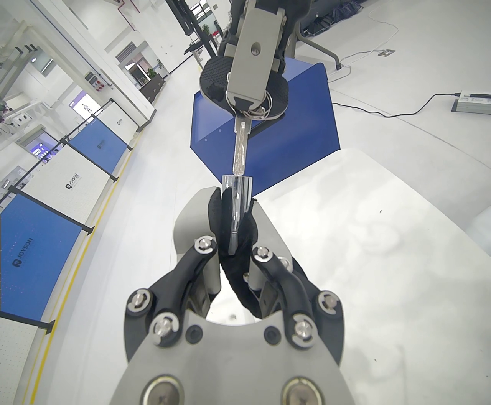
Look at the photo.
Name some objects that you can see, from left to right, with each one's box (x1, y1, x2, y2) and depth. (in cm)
- white partition panel: [23, 146, 109, 224], 295.0 cm
- blue partition panel: [69, 119, 127, 173], 385.1 cm
- white partition panel: [97, 103, 138, 144], 473.0 cm
- blue box: [191, 59, 340, 195], 53.3 cm

